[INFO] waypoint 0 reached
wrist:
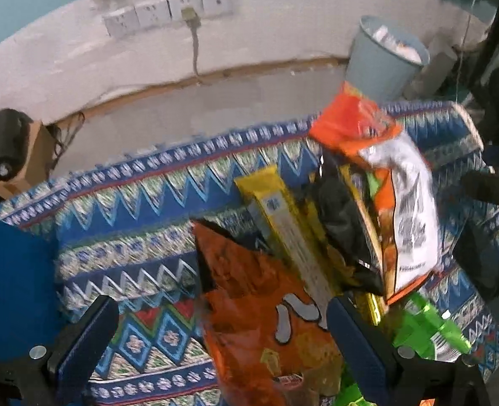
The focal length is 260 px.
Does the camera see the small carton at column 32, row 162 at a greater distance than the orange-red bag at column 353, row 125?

Yes

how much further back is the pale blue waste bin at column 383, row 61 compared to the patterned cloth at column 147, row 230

34.7 centimetres

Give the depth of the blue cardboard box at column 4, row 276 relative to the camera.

12.7 centimetres

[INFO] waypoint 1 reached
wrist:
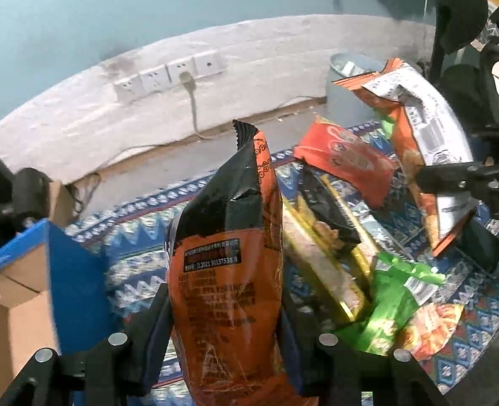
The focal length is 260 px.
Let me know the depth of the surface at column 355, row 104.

77.3 centimetres

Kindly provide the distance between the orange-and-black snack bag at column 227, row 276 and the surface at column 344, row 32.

104.0 centimetres

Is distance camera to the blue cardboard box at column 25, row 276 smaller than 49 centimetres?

Yes

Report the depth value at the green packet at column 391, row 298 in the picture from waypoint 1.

19.2 centimetres

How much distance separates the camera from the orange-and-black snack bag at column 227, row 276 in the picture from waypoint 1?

8.6 centimetres

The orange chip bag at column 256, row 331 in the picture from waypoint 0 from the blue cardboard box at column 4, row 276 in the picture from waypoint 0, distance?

19.6 centimetres

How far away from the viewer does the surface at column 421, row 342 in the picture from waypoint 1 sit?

17.4 centimetres

